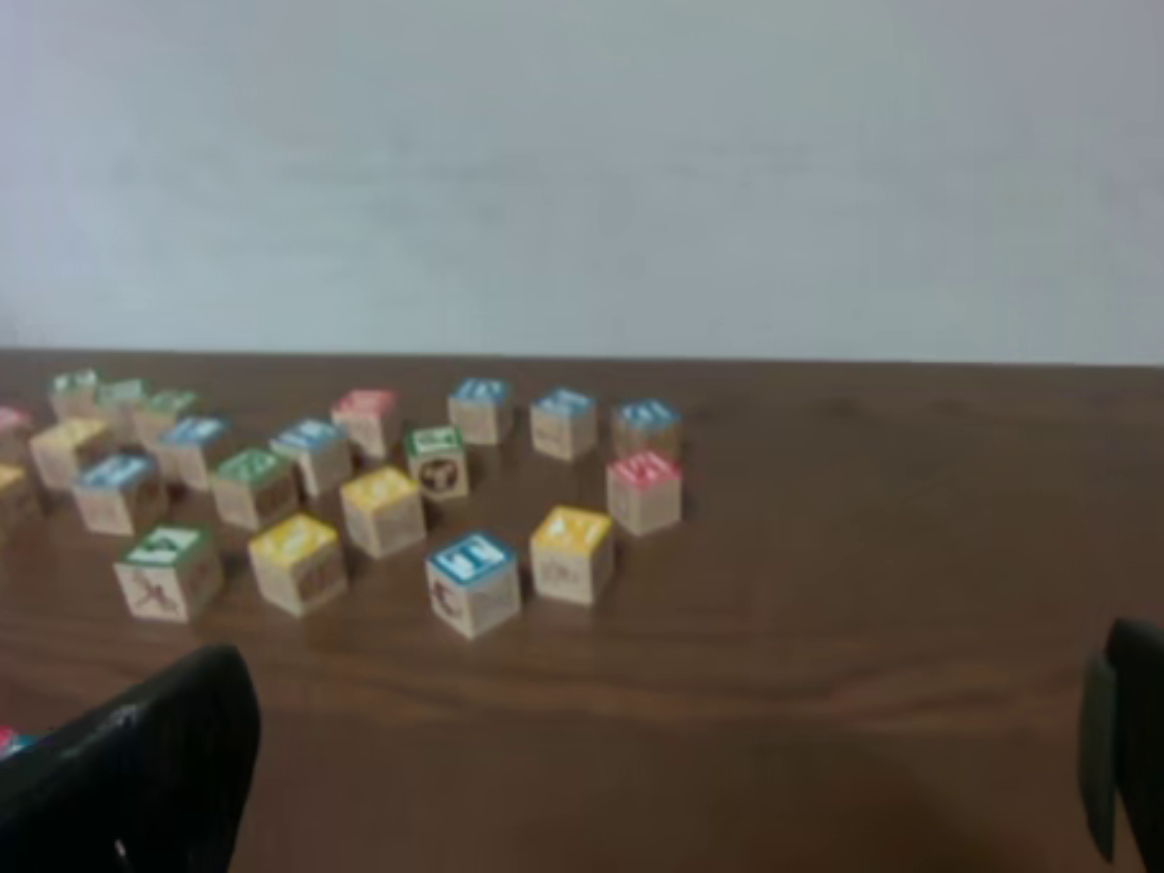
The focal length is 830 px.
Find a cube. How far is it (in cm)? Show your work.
Position in the image: (470, 567)
Edge pixels: (454, 544), (495, 626)
Apparent size = sqrt((495 - 454)^2 + (626 - 544)^2) = 92 px
True size ≈ 4.1 cm
Distance from the camera = focal length * true size / apparent size = 830 * 4.1 / 92 = 37.0 cm
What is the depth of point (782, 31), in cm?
53.8
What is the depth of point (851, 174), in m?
0.577
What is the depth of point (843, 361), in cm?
63.7
